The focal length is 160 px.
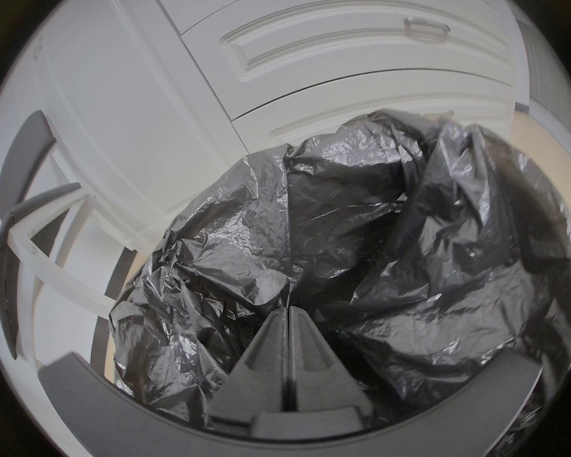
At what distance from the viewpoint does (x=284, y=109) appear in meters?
0.231

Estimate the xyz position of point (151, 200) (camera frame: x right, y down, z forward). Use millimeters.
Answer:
(-393, -82, 371)

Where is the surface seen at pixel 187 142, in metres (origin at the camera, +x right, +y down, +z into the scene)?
(-0.198, -0.173, 0.264)

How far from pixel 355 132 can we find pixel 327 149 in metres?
0.022

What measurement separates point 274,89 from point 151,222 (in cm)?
54.6

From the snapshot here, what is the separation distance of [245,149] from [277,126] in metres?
0.078

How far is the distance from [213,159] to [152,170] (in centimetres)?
17.4

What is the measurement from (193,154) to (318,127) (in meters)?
0.259

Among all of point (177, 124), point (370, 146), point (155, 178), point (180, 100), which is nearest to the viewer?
point (370, 146)

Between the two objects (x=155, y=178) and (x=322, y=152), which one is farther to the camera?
(x=155, y=178)

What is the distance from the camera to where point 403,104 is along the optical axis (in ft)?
0.673

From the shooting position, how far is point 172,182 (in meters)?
0.333

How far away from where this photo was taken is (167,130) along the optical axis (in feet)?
0.772

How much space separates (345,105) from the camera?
0.223 metres

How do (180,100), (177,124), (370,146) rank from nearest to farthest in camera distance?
(370,146) < (180,100) < (177,124)

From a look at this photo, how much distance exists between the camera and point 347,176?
0.087m

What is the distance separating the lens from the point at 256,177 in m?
0.091

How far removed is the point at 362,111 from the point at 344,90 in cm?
5.2

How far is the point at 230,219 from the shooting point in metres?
0.098

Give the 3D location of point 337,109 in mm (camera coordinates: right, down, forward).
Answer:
(93, -210, 229)

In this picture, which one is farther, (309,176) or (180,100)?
(180,100)

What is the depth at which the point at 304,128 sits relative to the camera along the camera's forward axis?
25.9 cm
